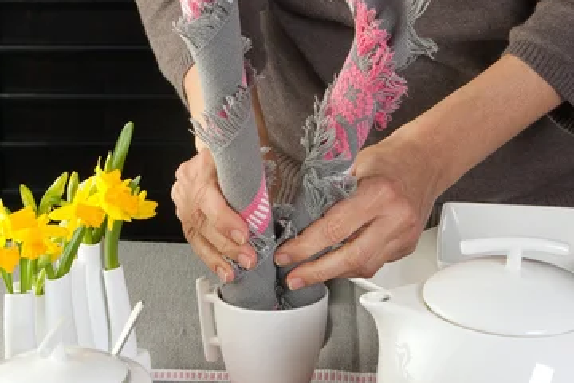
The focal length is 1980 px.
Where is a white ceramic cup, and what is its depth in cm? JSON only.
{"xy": [263, 348], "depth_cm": 156.2}
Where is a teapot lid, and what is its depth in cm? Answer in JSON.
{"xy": [512, 291], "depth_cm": 140.9}
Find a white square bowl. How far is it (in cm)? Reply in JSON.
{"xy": [546, 224], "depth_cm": 170.8}
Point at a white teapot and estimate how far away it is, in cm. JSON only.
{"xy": [514, 382], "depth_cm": 136.6}
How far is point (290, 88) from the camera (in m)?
2.054
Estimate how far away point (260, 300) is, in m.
1.566
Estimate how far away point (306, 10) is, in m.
1.997
